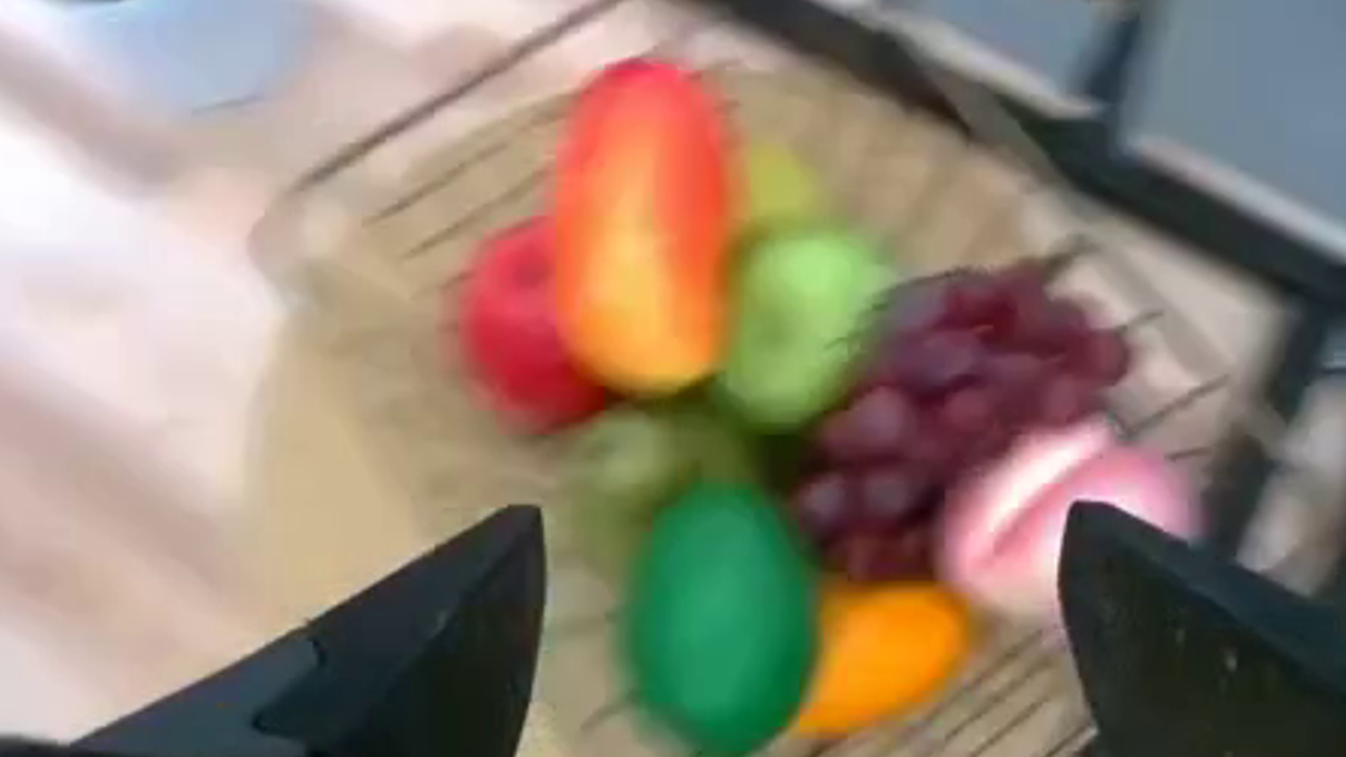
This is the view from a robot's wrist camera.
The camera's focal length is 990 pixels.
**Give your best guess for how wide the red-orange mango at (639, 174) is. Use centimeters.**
Close to 6.3 cm.

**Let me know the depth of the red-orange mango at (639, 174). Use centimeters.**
32.1 cm from the camera.

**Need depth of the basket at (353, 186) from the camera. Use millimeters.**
Estimated at 458 mm.

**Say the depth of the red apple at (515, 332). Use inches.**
The red apple at (515, 332) sits about 14.0 in away.

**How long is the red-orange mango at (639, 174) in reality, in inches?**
around 4.5 in

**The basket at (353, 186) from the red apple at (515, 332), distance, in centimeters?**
Close to 15.8 cm.

